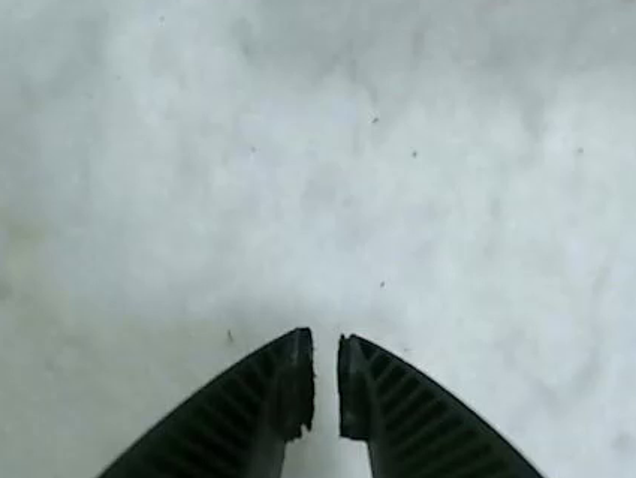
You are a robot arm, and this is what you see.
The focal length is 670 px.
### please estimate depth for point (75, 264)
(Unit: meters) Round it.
Point (75, 264) sits about 0.15 meters away.

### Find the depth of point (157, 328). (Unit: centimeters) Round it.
Approximately 14 centimeters.

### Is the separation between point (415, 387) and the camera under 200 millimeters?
Yes

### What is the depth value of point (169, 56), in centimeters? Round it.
Roughly 15 centimeters from the viewpoint.

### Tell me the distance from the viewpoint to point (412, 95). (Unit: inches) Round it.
I'd estimate 6 inches.

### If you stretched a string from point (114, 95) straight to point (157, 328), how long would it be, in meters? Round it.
Around 0.05 meters, point to point.

